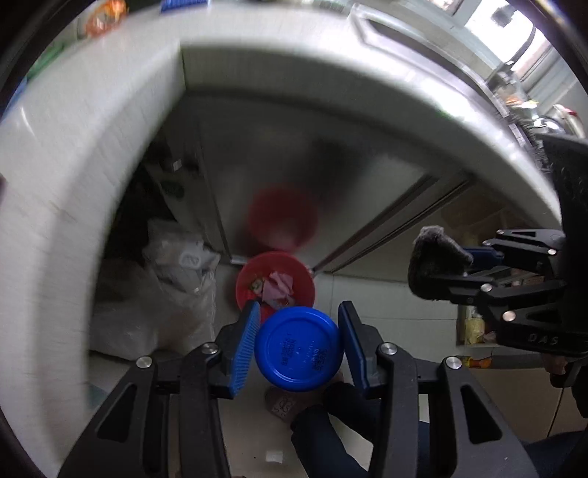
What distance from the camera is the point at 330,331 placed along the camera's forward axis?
93mm

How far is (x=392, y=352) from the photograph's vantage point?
0.066 meters

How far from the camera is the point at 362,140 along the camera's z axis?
0.221 m

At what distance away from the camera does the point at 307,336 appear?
92mm

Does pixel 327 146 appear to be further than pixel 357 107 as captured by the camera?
Yes

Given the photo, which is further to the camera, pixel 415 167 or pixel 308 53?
pixel 415 167

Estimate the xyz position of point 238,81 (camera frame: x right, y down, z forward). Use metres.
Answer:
(-0.050, -0.143, 0.152)

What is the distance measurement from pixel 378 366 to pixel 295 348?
0.123 feet

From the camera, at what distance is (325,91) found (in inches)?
6.30

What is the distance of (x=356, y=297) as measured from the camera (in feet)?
2.867

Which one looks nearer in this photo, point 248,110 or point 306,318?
point 306,318

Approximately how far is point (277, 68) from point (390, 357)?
19.9 centimetres

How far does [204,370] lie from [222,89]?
0.212 metres

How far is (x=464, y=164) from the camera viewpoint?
209 mm

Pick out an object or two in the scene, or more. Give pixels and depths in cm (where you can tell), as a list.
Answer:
- cloth (430, 265)
- red bin (276, 281)
- round blue lid (300, 349): 9.0 cm

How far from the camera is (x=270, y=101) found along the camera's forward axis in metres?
0.179

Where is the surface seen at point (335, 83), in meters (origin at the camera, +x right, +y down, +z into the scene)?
(0.032, -0.135, 0.149)

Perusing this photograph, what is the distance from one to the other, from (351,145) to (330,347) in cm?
21.7
